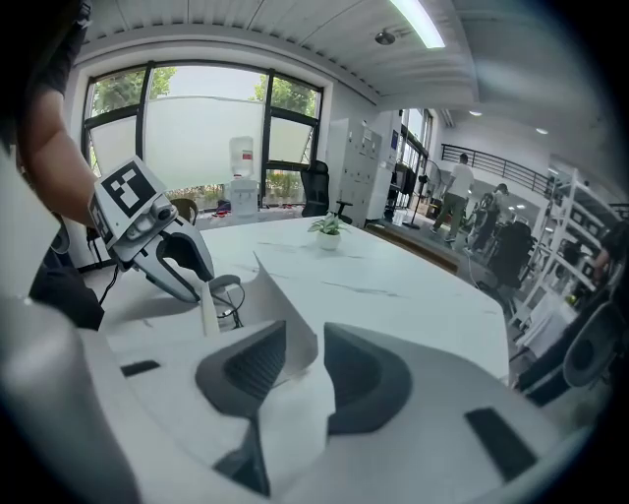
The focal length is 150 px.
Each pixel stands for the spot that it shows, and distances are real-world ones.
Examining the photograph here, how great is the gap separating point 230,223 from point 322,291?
165.2 centimetres

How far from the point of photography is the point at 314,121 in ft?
6.672

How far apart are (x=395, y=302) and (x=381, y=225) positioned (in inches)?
114.07

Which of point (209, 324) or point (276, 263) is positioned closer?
point (209, 324)

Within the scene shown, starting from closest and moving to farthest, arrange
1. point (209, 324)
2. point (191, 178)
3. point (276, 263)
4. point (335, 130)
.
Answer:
point (209, 324) < point (276, 263) < point (191, 178) < point (335, 130)

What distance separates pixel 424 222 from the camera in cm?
352.4

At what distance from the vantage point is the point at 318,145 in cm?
223.4

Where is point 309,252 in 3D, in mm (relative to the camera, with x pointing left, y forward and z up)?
(-2, 348, -5)

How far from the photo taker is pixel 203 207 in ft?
6.304

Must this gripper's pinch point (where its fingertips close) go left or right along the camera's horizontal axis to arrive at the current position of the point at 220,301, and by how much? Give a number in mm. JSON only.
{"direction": "left", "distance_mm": 114}

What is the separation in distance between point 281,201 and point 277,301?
2.587 metres

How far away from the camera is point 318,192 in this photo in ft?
6.419

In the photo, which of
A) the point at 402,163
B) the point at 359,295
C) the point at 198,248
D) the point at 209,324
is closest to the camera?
the point at 209,324

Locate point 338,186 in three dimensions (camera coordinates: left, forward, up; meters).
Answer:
(-0.460, 2.110, 0.964)

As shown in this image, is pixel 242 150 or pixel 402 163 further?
pixel 402 163

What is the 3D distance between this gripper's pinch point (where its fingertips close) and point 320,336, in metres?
0.081

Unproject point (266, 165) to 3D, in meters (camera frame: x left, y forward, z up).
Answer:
(0.629, 2.036, 1.287)

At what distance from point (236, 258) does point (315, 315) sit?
205 mm

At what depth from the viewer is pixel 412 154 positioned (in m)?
3.766

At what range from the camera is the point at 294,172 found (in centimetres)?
242.2

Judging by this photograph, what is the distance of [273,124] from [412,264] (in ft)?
8.460

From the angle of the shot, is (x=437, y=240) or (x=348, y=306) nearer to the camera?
(x=348, y=306)

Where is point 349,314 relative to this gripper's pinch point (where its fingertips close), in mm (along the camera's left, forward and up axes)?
(-66, 91, -39)

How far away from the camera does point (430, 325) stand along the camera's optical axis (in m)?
0.176

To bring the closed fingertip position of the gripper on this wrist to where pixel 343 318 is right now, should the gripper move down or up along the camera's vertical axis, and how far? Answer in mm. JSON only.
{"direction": "down", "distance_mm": 41}

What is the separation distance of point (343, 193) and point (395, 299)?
2.235 meters

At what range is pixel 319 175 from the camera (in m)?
1.910
